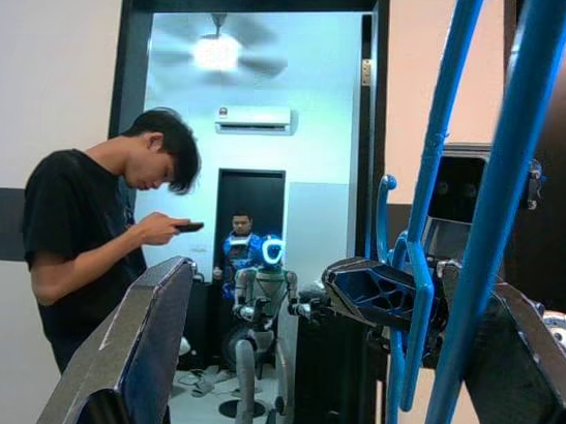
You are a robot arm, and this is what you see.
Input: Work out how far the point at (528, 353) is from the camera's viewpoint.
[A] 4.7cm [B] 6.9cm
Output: [B] 6.9cm
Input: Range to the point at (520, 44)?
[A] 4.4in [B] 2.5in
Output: [B] 2.5in
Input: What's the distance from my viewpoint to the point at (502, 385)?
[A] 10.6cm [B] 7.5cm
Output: [B] 7.5cm
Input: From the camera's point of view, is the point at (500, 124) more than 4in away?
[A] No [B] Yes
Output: [A] No
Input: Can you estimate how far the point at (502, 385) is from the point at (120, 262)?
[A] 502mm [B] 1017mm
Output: [B] 1017mm
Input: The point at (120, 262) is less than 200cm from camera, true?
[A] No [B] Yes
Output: [B] Yes
